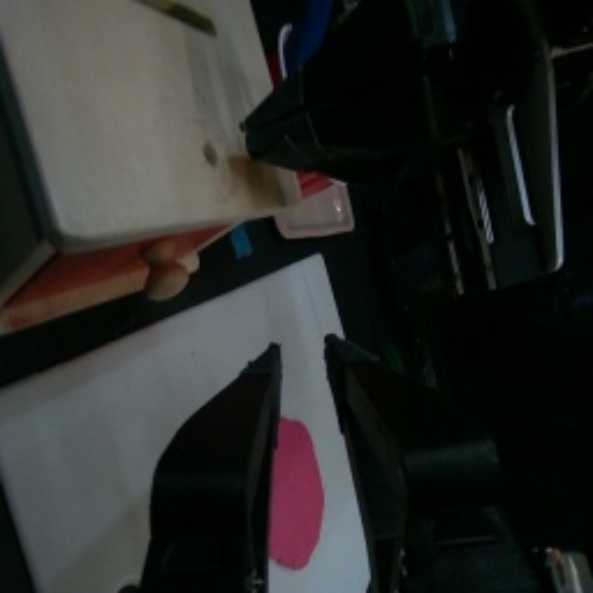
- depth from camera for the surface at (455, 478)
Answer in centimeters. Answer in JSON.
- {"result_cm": 7.2}
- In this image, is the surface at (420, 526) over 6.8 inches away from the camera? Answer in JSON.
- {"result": false}
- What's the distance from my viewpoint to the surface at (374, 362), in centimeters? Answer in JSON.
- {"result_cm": 11.4}
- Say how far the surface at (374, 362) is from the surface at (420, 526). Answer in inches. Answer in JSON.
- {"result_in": 1.9}
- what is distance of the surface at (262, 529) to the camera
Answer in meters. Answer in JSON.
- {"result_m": 0.103}
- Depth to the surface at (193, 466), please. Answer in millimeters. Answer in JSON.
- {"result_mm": 73}
